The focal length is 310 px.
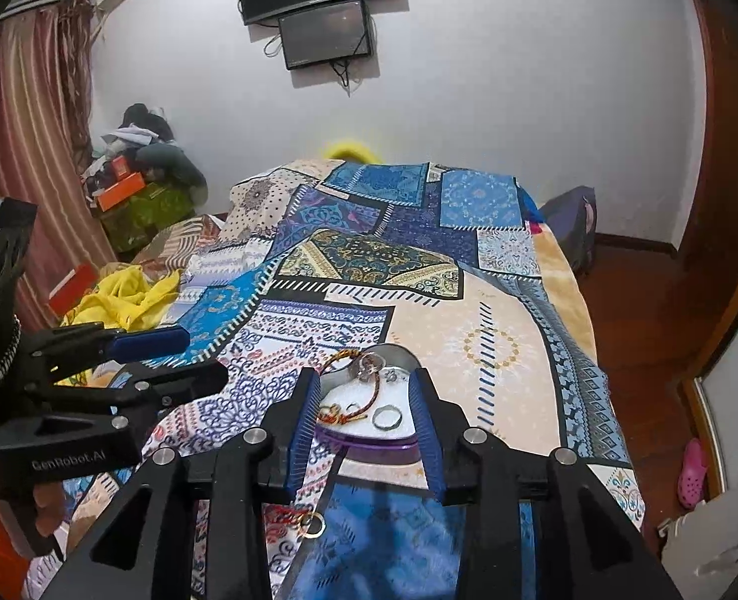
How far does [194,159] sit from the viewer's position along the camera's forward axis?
148.6cm

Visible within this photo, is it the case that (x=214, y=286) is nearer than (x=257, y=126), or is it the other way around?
(x=214, y=286)

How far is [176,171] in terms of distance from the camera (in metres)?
1.388

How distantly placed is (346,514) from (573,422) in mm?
188

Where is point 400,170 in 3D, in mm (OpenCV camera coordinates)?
(93, -372, 832)

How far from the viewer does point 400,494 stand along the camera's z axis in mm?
175

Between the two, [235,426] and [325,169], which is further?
[325,169]

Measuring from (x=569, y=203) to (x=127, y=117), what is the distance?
8.119 ft

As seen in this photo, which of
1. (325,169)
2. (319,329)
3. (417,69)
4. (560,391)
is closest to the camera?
(560,391)

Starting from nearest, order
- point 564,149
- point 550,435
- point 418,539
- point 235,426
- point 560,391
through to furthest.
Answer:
point 418,539 → point 550,435 → point 560,391 → point 235,426 → point 564,149

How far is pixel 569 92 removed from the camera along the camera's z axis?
3.113ft

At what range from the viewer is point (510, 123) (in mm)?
1141

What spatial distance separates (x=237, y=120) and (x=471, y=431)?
1.738 meters

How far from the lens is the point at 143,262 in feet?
3.184

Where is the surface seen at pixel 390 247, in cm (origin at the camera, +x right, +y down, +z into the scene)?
(3.0, -7.4, 43.0)

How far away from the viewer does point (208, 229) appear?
99.7 centimetres

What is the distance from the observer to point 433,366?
268 mm

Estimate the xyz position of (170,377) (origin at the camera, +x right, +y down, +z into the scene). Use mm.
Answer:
(-90, 35, 117)

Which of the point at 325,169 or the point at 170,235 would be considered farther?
the point at 170,235

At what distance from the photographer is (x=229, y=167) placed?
4.942 feet

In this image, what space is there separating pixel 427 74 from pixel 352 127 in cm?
44.1

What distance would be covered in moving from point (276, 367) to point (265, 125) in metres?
1.473

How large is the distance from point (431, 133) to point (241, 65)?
3.348ft
